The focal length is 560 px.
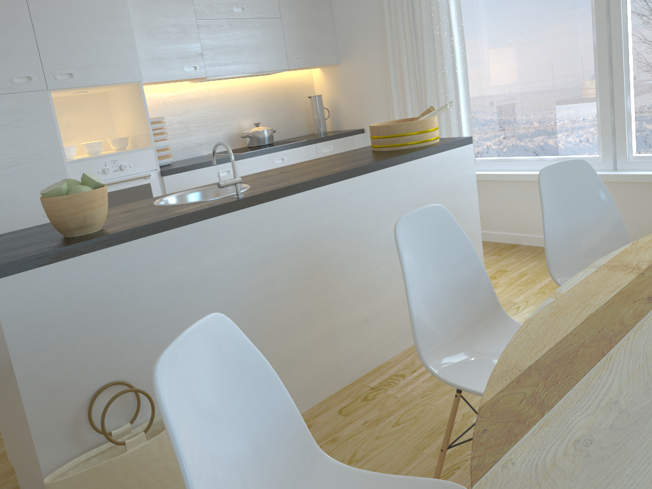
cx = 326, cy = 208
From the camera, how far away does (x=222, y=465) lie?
39.3 inches

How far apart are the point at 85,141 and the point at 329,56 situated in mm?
2207

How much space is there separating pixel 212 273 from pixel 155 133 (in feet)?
7.71

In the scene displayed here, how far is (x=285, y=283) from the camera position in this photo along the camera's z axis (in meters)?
2.27

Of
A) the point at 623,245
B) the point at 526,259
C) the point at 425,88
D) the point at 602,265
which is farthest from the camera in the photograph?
the point at 425,88

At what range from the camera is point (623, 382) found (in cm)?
96

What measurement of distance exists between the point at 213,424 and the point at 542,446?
553mm

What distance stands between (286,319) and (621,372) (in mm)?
1465

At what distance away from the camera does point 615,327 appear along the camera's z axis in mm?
1163

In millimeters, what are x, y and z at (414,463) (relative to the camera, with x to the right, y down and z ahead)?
(307, 880, 1946)

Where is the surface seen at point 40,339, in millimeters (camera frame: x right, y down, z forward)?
(-841, 385, 1660)

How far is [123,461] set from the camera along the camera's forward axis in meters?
1.70

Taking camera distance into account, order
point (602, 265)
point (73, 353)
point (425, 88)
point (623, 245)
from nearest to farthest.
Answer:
point (602, 265)
point (73, 353)
point (623, 245)
point (425, 88)

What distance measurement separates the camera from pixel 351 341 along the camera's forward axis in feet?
8.34

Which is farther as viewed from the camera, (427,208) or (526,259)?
(526,259)

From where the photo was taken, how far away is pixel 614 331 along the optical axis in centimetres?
115

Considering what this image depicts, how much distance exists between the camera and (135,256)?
6.05ft

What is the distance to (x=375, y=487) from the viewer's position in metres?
1.18

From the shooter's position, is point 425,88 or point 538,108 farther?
point 425,88

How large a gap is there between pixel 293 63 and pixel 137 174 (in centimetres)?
174

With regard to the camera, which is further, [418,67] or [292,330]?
[418,67]

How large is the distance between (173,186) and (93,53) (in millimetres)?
977

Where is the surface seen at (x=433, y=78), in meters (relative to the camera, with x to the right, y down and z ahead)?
(0.82, -1.00, 4.31)
